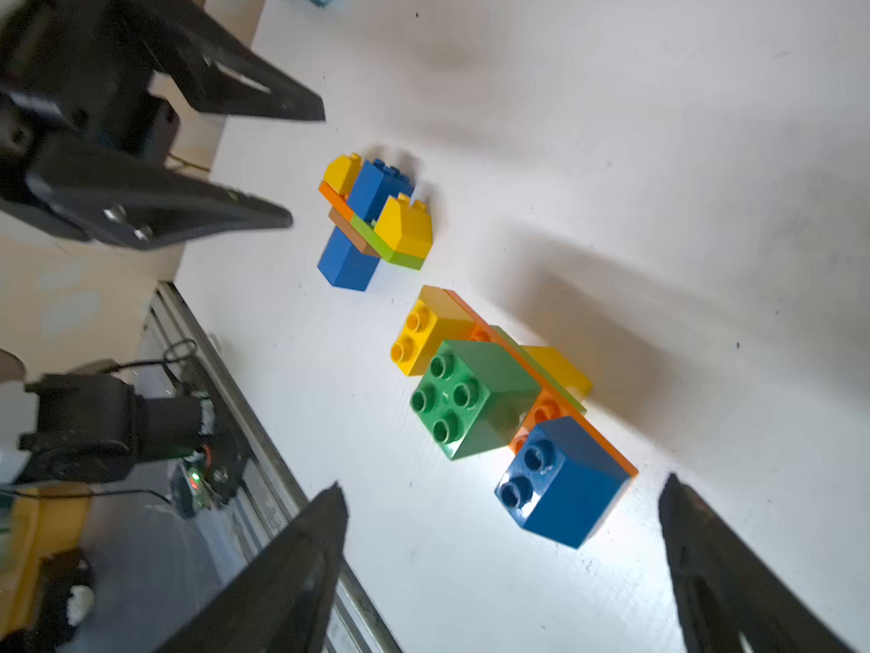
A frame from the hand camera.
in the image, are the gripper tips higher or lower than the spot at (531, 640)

higher

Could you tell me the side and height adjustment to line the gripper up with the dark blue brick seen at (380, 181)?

0.089 metres left, then 0.014 metres up

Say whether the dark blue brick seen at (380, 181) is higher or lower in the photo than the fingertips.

higher

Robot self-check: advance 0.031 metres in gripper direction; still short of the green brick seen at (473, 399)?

yes

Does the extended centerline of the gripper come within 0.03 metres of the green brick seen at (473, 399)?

yes

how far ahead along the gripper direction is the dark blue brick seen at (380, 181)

0.249 metres

